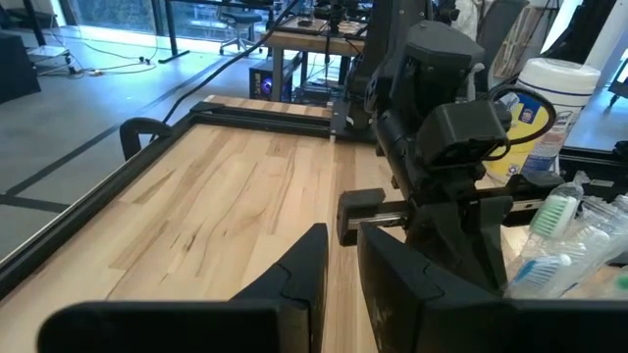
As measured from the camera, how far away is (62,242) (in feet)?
1.249

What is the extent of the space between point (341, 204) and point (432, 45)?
148mm

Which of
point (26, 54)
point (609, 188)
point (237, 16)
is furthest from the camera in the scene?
point (237, 16)

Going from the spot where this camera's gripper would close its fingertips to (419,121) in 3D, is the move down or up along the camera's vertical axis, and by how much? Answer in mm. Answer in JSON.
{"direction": "up", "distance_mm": 71}

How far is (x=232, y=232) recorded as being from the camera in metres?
0.428

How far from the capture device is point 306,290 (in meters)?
0.061

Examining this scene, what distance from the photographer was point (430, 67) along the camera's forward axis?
0.827 feet

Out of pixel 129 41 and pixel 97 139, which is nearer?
pixel 97 139

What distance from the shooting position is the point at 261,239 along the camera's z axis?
0.422m

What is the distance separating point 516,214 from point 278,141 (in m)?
0.485

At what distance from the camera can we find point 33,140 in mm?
2290

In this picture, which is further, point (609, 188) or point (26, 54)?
point (26, 54)

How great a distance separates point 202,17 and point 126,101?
2.166 metres

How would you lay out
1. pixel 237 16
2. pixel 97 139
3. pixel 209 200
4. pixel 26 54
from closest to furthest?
1. pixel 209 200
2. pixel 97 139
3. pixel 26 54
4. pixel 237 16

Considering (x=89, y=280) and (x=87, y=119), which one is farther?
(x=87, y=119)

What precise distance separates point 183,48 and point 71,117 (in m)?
2.531

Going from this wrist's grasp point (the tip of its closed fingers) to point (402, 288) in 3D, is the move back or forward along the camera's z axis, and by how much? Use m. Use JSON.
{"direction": "back", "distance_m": 0.043}

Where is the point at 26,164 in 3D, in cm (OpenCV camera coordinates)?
(-186.9, -9.9, 203.0)

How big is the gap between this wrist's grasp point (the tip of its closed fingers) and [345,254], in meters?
0.314

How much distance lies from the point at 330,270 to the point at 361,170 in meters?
0.258

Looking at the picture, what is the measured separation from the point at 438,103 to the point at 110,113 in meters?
3.217

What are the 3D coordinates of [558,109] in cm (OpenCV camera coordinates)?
(39.0, -11.3, 50.4)

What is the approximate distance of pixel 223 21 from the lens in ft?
14.691

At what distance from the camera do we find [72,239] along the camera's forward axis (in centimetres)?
39.0

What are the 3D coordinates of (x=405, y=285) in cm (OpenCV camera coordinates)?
(1.8, 2.2, 6.5)

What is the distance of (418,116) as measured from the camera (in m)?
0.281

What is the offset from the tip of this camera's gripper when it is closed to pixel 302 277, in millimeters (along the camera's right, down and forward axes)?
(-13, 1, -43)
